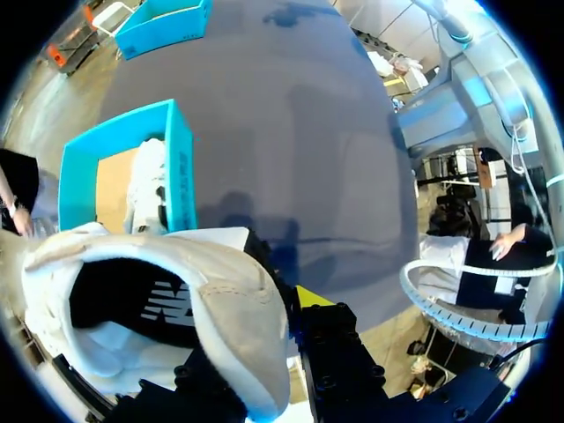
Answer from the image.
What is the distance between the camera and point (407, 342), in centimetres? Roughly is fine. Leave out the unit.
150
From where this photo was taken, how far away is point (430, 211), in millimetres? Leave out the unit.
1542
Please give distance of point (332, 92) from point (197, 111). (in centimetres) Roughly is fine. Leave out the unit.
37
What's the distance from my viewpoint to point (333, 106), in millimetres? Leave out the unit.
438
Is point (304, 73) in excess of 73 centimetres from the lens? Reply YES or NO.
NO
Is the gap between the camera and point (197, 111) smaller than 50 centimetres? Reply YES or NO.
YES
